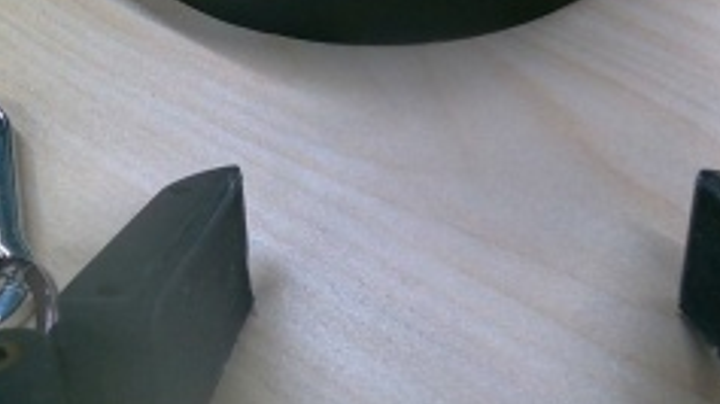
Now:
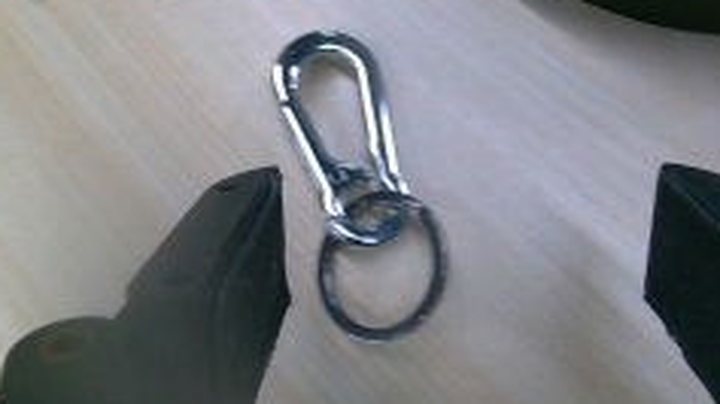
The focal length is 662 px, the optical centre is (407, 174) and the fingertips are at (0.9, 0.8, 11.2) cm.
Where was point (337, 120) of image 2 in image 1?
out of view
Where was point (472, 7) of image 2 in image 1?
[138, 54]
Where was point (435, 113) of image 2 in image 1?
[89, 170]
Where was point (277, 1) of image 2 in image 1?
out of view
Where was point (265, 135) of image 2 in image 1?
out of view
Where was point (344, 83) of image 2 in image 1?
out of view
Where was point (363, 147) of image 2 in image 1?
out of view
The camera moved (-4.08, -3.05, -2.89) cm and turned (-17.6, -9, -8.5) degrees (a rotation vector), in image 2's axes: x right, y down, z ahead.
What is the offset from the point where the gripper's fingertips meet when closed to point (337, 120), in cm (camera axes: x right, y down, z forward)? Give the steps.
Same point in image 1: out of view, so can't triangulate
Depth by eye ≈ 14.7 cm
Right of the camera = (x - centre x) × depth / focal length = (337 - 407) × 14.7 / 662 = -1.6 cm
Down from the camera = (y - centre y) × depth / focal length = (120 - 174) × 14.7 / 662 = -1.2 cm
Offset = (right, down, depth) - fingertips = (-1.6, -1.2, 14.7) - (0.9, 0.8, 11.2) = (-2.5, -2.0, 3.5) cm
Between the fingers? no
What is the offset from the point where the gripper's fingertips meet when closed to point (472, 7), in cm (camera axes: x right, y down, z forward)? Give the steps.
Same point in image 1: (138, 54)
Lens distortion: small
With the camera's turn undone = (138, 54) rotated by (17.6, 9, 8.5) degrees = (266, -199)
Shift in x = 266 - 472 = -206 px
Pixels from centre = 266 - 407 = -141 px
Depth = (focal length × move right - pixels from centre × move ahead) / shift = (662 × (-4.08) - (-141) × (-2.89)) / (-206) = (-2700.96 - 407.49) / (-206) = -3108.45 / (-206) = 15.1 cm
Right of the camera = (x - centre x) × depth / focal length = (472 - 407) × 15.1 / 662 = 1.5 cm
Down from the camera = (y - centre y) × depth / focal length = (7 - 174) × 15.1 / 662 = -3.8 cm
Offset = (right, down, depth) - fingertips = (1.5, -3.8, 15.1) - (0.9, 0.8, 11.2) = (0.6, -4.6, 3.9) cm
Between the fingers? no
